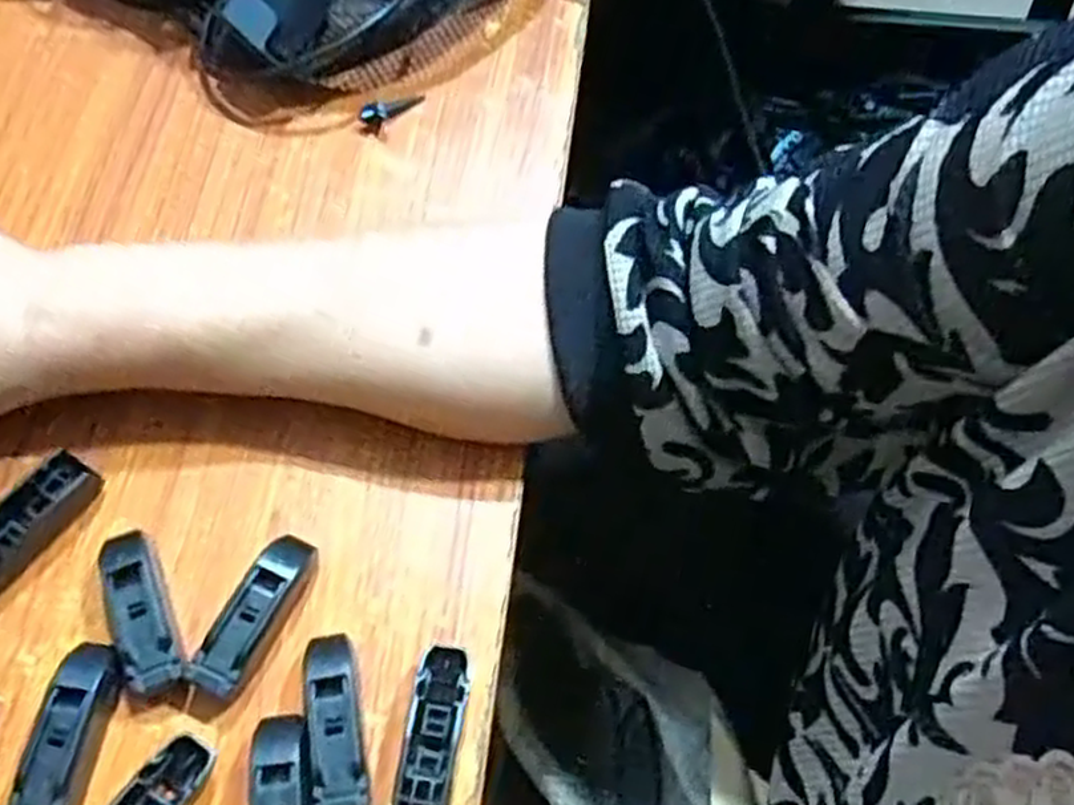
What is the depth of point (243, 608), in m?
0.310
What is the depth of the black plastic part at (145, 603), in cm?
31.5
